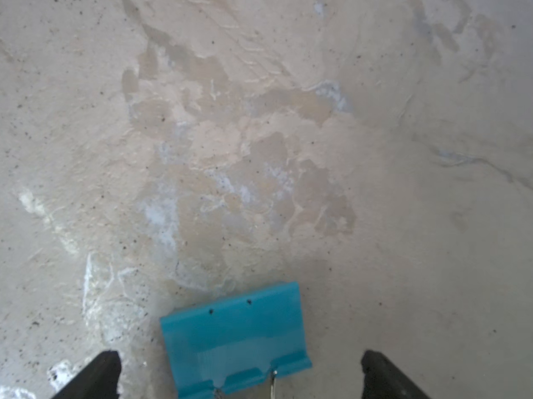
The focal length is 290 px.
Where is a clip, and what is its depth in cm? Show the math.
Location: (235, 345)
Edges: (178, 396), (303, 370)
Size in the image = √((303 - 178)² + (396 - 370)²) = 128 px
Physical size ≈ 4.7 cm
Depth = focal length · physical size / size in the image = 290 · 4.7 / 128 = 10.6 cm
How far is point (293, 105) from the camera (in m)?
0.144
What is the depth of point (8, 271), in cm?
11.7
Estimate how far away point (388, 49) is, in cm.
15.6
